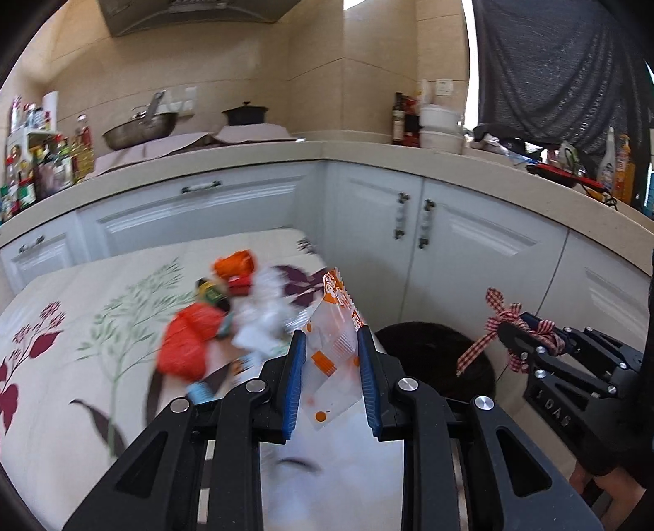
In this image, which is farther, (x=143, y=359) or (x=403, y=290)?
(x=403, y=290)

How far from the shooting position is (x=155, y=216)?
58.5 cm

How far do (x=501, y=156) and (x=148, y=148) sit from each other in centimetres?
122.5

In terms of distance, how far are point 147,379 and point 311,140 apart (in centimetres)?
111.2

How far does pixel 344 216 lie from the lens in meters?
0.824

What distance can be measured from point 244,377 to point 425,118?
3.407 feet

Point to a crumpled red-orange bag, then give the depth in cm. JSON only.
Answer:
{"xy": [187, 348], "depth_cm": 17.5}

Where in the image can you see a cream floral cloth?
(79, 327)

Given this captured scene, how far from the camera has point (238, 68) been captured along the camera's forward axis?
928 mm

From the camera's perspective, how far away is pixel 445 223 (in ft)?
1.696

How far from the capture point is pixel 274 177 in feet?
2.463

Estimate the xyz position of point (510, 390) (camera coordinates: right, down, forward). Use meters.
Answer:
(0.430, 0.287, 0.424)

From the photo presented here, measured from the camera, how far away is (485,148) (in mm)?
805

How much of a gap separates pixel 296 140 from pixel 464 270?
634mm

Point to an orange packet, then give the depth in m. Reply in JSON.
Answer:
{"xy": [236, 263], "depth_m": 0.312}

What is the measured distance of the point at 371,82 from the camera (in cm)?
83.7

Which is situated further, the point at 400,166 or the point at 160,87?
the point at 160,87

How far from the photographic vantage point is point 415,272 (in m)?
0.631

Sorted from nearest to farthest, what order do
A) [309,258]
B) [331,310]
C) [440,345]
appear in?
[331,310] < [309,258] < [440,345]

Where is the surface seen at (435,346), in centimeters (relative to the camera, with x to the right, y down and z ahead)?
(24.6, 18.3, 52.0)
